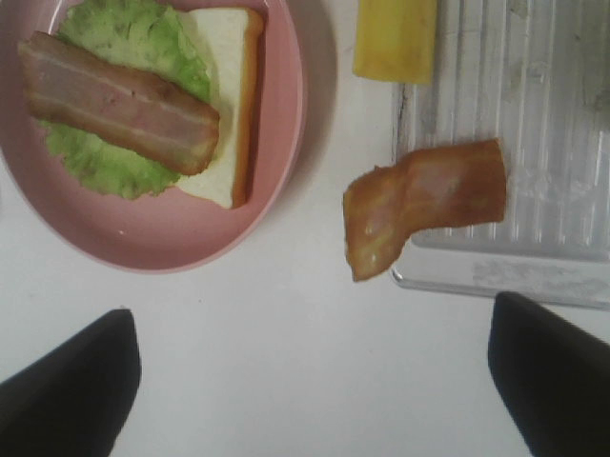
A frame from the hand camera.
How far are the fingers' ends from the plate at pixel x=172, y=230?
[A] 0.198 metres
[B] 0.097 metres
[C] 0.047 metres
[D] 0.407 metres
[A] 0.198 metres

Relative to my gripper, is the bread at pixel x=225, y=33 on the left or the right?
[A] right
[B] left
[B] left

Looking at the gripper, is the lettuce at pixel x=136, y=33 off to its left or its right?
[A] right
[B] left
[B] left

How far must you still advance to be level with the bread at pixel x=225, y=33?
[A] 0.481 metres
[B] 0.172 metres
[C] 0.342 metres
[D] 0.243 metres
[B] 0.172 metres

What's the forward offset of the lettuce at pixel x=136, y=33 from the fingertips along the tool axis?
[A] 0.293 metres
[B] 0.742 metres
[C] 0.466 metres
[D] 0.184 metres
[D] 0.184 metres

